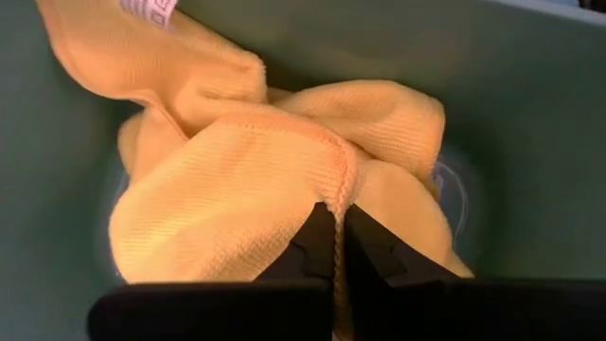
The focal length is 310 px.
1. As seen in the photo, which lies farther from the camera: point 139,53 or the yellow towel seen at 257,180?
point 139,53
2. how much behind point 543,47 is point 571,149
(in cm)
3
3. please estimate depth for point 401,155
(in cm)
12
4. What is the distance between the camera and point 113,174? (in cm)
21
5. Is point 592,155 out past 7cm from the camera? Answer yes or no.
yes
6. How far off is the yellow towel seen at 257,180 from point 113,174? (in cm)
15
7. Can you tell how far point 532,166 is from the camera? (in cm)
14
